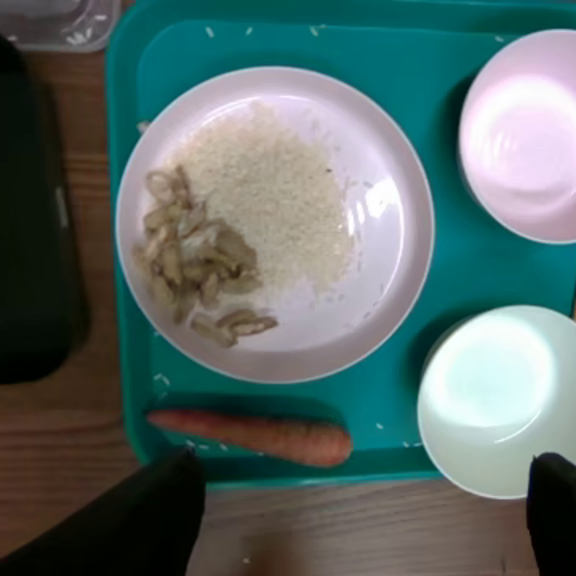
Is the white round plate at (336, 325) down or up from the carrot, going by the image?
up

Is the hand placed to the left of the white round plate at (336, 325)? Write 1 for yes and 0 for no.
0

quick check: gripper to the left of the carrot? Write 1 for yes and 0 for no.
0

